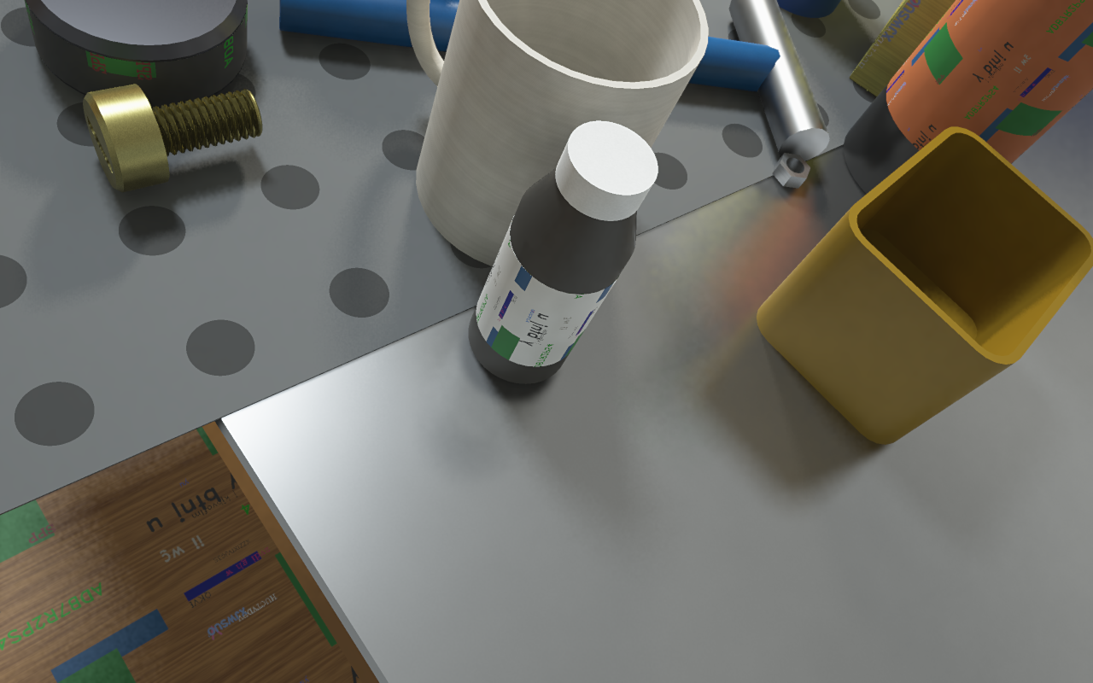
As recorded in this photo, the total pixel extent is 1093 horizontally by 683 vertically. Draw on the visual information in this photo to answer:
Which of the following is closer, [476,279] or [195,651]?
[476,279]

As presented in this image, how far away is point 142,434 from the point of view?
0.303 meters

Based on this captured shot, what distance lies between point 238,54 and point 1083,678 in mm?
443

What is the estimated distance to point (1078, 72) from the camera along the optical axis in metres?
0.391

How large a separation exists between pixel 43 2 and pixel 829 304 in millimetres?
335

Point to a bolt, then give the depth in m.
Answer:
(152,135), 0.326 m

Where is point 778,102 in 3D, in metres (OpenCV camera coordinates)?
(0.123, -0.127, 0.468)

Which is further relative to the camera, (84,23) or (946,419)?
(946,419)

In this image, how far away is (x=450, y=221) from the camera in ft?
1.224

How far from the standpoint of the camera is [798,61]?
1.585 feet

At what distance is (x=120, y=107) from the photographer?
32.2 centimetres

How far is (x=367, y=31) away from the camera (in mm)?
413

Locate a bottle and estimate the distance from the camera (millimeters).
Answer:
(562, 253), 288 millimeters

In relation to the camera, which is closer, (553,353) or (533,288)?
(533,288)

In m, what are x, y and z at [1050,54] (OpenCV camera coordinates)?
(0.221, -0.126, 0.387)

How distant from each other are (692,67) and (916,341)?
142 mm

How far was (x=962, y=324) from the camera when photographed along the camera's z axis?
0.448m

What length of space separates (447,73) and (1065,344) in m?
0.356

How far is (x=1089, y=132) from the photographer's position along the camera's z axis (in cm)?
58.3
